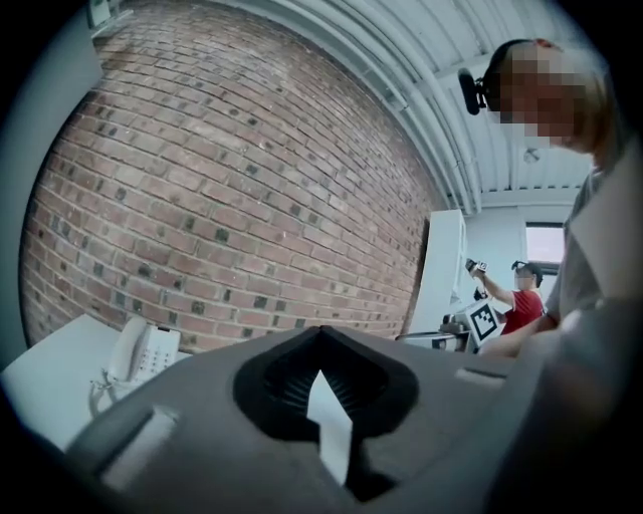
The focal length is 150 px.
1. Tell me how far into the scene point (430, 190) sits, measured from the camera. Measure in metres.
1.330 metres
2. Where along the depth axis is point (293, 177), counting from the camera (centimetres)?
52.9 centimetres
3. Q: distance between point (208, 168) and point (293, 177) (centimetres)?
29.5 centimetres
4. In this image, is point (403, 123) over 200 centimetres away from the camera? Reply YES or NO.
NO
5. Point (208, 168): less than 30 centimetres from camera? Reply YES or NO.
NO
